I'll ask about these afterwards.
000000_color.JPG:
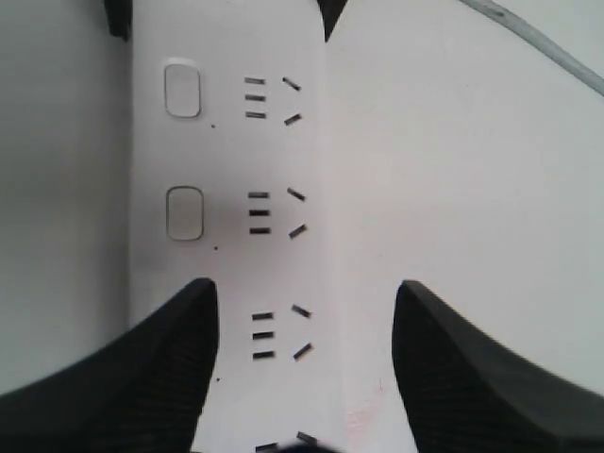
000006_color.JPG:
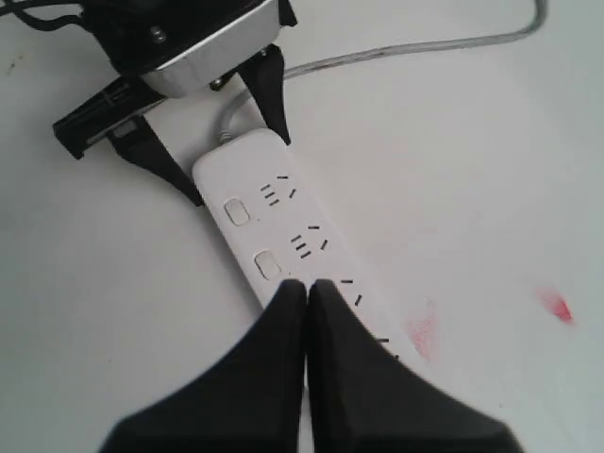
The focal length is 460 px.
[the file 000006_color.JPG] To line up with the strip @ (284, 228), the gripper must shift left.
